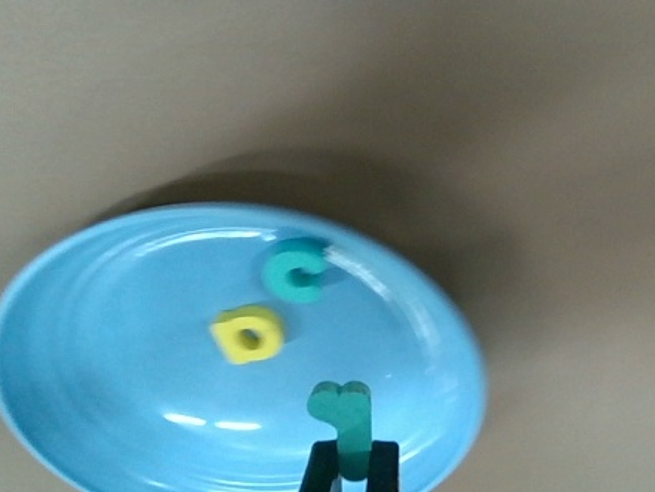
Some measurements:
Quick sanity check: the surface at (617, 70) more than 30 centimetres out from the camera? Yes or no? no
In this picture, how far from the camera is the blue plate located at (91, 397)? Roughly 26.5 centimetres.
Guess how far the surface at (177, 254) is from the lens. About 22.0 centimetres from the camera.
